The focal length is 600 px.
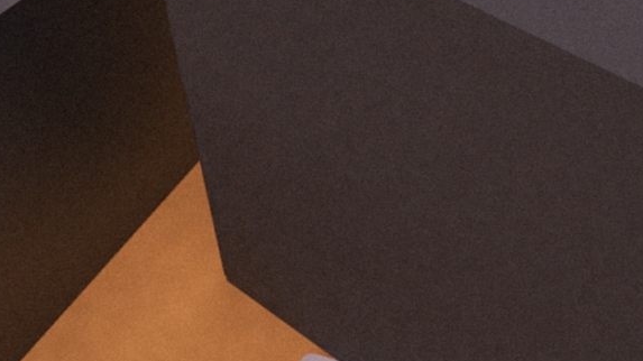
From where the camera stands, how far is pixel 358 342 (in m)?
0.490

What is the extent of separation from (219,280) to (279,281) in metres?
0.114

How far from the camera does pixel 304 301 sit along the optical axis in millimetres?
503

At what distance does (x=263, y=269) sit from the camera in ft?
1.686

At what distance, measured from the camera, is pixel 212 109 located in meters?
0.377

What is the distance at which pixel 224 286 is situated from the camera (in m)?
0.597

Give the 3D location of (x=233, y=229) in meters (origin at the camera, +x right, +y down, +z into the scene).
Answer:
(-0.072, 0.040, 0.492)

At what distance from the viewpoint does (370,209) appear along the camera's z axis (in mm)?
339

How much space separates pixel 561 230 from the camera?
0.253 m

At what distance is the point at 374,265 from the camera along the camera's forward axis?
15.04 inches

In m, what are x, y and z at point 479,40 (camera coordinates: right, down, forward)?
(0.058, -0.051, 0.216)

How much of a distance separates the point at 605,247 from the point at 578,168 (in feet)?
0.138

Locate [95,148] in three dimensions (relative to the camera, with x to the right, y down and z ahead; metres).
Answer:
(-0.190, -0.027, 0.513)

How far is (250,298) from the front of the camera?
1.935ft
